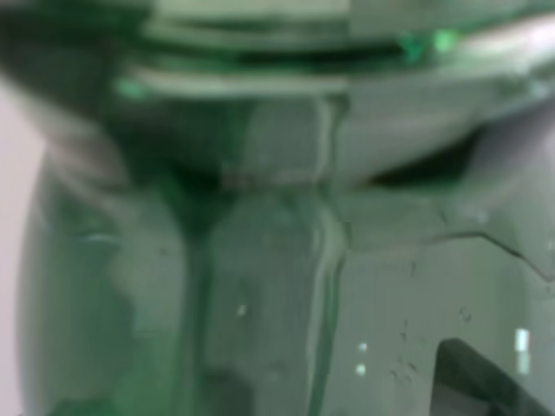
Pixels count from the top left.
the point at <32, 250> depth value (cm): 21.9
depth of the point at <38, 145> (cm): 21.9
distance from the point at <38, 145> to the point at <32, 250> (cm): 4.4
